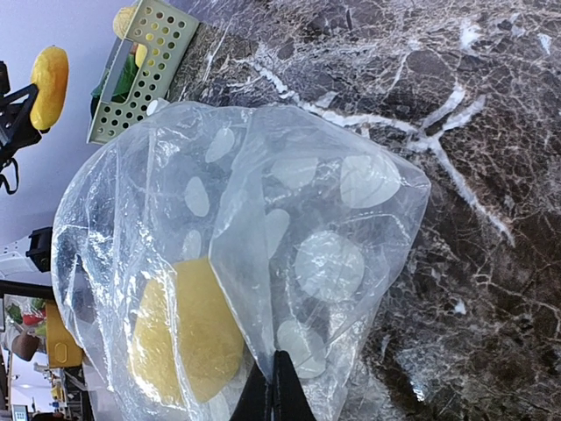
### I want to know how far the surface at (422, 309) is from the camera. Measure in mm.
approx. 89 mm

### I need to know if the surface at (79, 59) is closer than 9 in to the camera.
no

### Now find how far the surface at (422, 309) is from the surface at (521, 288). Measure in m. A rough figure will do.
approx. 0.03 m

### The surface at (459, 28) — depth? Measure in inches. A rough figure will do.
approx. 3 in

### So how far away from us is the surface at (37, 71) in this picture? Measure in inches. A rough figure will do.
approx. 11 in

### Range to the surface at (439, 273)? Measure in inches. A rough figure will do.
approx. 3 in

